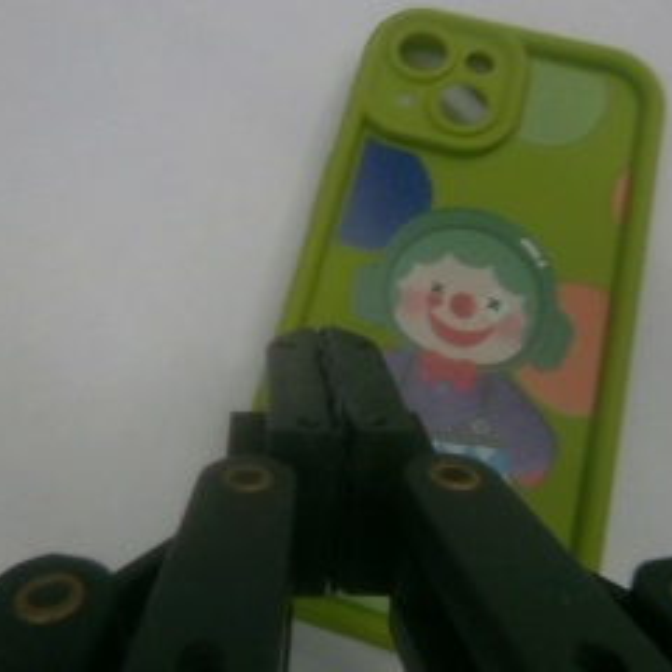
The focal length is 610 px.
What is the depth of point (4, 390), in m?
0.148
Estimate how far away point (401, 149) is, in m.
0.151
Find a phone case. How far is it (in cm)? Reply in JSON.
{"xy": [471, 259], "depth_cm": 14.1}
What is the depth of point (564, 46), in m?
0.154
